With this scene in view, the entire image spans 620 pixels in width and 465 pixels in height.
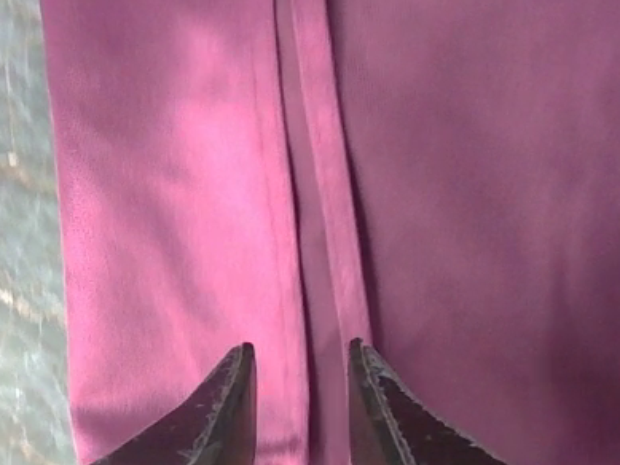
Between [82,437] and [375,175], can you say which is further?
[82,437]

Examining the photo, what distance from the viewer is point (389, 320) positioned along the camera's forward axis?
6.61 inches

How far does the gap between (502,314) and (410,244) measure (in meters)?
0.03

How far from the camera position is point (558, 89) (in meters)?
0.16

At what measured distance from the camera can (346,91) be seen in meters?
0.17

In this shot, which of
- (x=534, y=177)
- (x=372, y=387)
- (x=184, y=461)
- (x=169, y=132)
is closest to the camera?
(x=184, y=461)

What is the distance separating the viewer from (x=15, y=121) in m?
0.21

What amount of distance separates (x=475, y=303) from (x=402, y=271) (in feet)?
0.06

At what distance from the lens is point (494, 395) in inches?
6.40

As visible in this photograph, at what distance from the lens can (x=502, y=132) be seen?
160 mm

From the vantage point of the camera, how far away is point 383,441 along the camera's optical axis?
3.51 inches

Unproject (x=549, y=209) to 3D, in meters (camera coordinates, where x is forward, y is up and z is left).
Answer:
(0.157, 0.005, -0.054)

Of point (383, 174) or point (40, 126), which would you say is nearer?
point (383, 174)

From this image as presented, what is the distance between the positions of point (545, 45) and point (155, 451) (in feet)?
0.40

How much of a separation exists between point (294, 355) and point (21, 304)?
9.3 centimetres

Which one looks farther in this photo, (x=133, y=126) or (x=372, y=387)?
(x=133, y=126)

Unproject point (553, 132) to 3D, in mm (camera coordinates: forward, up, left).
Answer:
(156, 22, -55)

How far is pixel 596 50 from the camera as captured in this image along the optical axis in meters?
0.15

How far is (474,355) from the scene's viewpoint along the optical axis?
16.4 cm

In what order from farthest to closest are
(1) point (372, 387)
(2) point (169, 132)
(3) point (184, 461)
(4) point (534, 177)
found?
(2) point (169, 132) > (4) point (534, 177) > (1) point (372, 387) > (3) point (184, 461)

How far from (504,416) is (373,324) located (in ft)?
0.12

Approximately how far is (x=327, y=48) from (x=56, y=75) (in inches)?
3.09

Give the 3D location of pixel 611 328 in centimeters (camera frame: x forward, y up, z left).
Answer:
(15.3, -2.2, -6.8)
